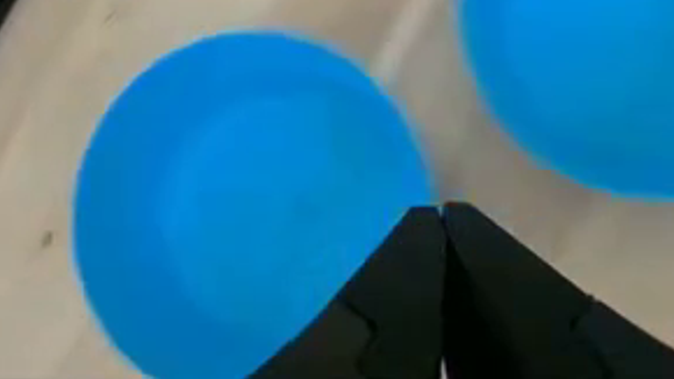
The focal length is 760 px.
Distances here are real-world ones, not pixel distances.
(1) If I drew a straight line from the spot at pixel (70, 115) to the spot at pixel (400, 75), how long would it be?
Solution: 14.1 centimetres
(2) Where along the depth axis is the spot at pixel (70, 115), counting from the camera?
Solution: 32.1 centimetres
(3) Estimate the camera's range to the spot at pixel (63, 149).
Solution: 32.0 centimetres
(4) Estimate the distance from the camera to the spot at pixel (277, 187).
Solution: 28.6 centimetres
(5) how far away is the spot at pixel (400, 75) from the camera in this shot
Solution: 28.9 centimetres
(6) Depth of the spot at pixel (214, 49) from the viewer?
Solution: 26.2 centimetres
(7) Quick one: depth of the spot at pixel (426, 129)?
Solution: 28.5 centimetres
